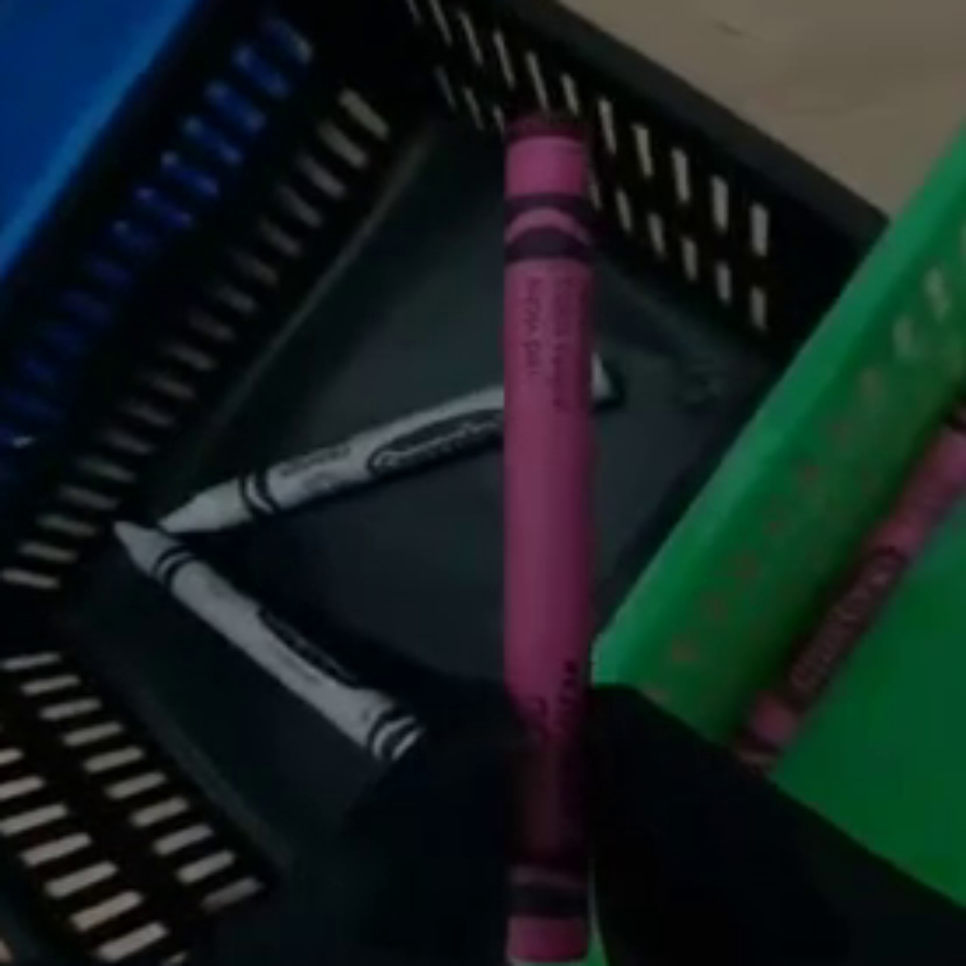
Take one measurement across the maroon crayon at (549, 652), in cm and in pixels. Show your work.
Physical span ≈ 7.2 cm
Edge pixels: (549, 117), (549, 960)
Apparent span = 960 - 117 = 843 px
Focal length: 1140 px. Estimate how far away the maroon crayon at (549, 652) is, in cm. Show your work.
Depth = focal length · physical span / apparent span = 1140 · 7.2 / 843 = 9.7 cm
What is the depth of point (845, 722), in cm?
17.6
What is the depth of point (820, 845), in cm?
7.2
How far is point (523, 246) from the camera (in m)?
0.10
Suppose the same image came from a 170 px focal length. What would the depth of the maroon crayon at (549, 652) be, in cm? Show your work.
Depth = focal length · physical span / apparent span = 170 · 7.2 / 843 = 1.5 cm
